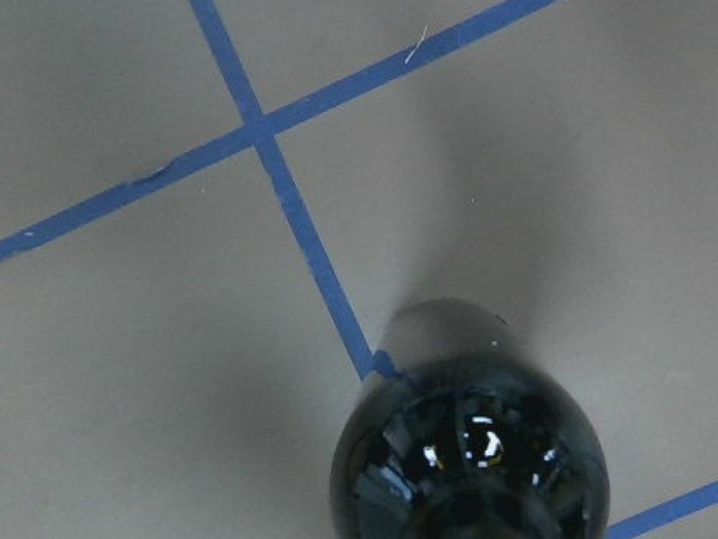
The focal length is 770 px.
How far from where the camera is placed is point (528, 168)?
34.6 cm

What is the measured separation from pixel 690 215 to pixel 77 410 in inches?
11.79

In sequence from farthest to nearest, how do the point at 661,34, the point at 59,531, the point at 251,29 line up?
the point at 59,531, the point at 251,29, the point at 661,34

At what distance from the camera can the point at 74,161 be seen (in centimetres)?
37.2

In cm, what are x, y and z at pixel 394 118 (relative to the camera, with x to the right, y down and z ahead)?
(1.6, -6.8, 35.3)

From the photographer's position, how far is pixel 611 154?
34.1 centimetres

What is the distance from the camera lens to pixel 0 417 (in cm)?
38.3

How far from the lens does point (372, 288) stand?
35.8 cm

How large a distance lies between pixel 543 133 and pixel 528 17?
5.1cm

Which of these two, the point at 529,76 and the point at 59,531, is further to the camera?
the point at 59,531

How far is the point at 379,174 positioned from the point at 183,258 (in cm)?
9.9

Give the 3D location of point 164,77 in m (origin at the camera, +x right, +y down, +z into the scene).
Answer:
(-0.087, -0.086, 0.365)

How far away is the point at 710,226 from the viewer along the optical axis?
0.337 m

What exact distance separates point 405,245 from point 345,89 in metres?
0.075

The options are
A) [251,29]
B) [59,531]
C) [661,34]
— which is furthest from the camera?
[59,531]

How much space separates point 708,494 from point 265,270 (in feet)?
0.760

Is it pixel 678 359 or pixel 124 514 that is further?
pixel 124 514

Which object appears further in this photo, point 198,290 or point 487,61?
point 198,290

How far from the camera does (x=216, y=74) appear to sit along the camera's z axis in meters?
0.362

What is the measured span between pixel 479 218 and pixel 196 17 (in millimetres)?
156

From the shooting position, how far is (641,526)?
34.8 cm

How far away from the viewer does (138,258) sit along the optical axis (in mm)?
371

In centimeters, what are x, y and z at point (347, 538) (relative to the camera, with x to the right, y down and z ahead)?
(-0.3, 7.1, 20.2)
